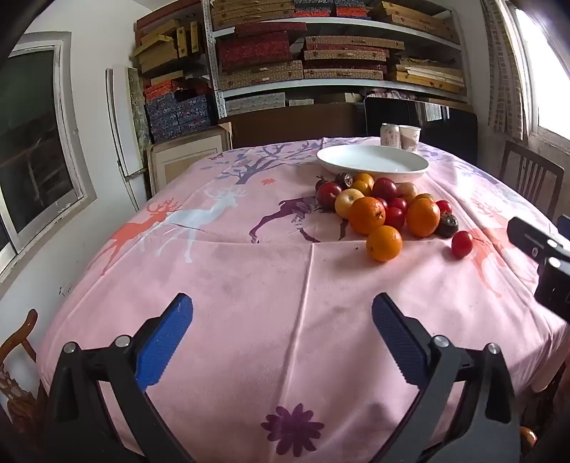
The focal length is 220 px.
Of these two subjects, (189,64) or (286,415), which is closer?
(286,415)

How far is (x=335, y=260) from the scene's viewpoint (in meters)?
0.220

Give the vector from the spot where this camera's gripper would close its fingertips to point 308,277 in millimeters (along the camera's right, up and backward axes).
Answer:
(25, -6, -73)

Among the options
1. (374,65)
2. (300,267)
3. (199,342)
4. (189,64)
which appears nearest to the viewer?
(199,342)

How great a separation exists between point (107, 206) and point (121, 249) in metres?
1.134

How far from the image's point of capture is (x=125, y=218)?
3.915ft

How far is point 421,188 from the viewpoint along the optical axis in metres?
0.352

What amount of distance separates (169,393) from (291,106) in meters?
1.443

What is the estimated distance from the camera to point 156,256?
0.254m

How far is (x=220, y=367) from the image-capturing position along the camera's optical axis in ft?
0.429

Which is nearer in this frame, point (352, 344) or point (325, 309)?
point (352, 344)

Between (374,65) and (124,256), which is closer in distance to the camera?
(124,256)

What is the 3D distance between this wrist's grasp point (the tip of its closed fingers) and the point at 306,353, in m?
0.050

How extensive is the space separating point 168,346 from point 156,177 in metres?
1.586

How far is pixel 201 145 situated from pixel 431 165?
4.255 feet

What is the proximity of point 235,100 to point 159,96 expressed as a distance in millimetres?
622

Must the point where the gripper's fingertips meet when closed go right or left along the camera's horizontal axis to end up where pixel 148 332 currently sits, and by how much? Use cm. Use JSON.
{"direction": "left", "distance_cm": 5.4}

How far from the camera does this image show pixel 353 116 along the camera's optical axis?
1193 millimetres

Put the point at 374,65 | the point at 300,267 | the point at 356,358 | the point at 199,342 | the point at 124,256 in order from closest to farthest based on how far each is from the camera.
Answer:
the point at 356,358, the point at 199,342, the point at 300,267, the point at 124,256, the point at 374,65

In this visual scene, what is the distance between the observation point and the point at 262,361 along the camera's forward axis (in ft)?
0.436

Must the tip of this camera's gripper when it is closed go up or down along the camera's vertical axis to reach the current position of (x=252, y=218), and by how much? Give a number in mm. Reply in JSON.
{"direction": "up", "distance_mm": 58}

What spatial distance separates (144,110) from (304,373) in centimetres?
186.2

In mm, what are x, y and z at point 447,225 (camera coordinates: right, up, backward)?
(206, 12, -216)

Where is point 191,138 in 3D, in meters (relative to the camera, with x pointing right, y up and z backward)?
(-0.603, 0.638, -1.268)

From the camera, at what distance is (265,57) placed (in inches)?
38.41

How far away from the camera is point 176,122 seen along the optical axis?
1322mm

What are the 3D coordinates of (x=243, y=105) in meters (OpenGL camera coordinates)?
(-0.253, 0.850, -1.248)
